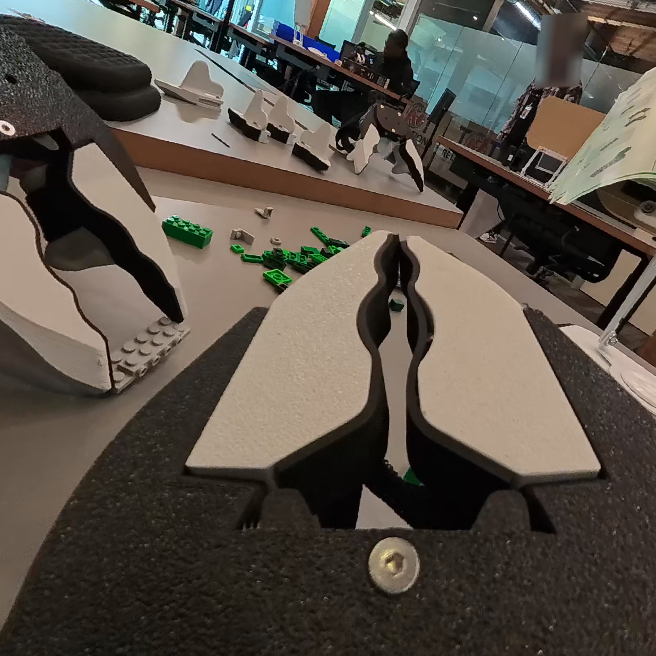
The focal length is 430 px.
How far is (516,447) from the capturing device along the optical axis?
0.07m

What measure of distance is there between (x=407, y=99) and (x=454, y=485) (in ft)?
12.44

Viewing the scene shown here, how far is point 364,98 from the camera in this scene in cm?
307.0

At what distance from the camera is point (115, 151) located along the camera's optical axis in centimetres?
21.8

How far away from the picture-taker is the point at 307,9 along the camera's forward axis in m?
3.06

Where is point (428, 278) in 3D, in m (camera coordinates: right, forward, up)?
(0.026, 0.101, 0.013)

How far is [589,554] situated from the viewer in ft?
0.17

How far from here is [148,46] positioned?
872mm

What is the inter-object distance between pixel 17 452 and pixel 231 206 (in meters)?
0.30

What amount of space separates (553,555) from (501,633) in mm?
10

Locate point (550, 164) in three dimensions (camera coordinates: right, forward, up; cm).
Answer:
(104.4, 174.7, 76.2)

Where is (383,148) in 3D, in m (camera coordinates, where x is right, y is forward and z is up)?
(0.103, 0.687, 0.310)

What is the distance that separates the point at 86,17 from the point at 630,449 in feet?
3.82

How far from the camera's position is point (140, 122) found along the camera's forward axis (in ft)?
1.46

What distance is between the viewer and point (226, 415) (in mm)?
78

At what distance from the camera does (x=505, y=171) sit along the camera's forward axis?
1.72 m

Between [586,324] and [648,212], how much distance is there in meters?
0.22
